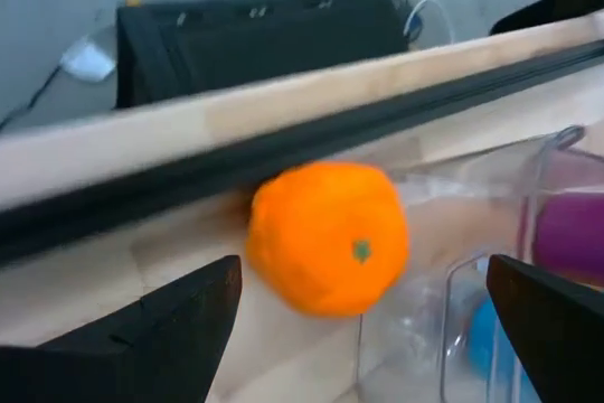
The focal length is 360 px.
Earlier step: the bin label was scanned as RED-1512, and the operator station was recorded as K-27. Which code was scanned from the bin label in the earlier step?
The code scanned from the bin label was RED-1512.

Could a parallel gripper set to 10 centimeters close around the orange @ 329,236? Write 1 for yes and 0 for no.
1

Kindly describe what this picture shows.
The picture shows an orange, fruit-like object between two black gripper fingers, beside a clear container holding purple and blue items, with a pale wooden edge bearing a black strip behind it.

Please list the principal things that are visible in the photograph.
Orange fruit-like object, clear container, purple object, blue object, black gripper fingers

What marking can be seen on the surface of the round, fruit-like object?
It bears a small green mark resembling the stem end of a fruit.

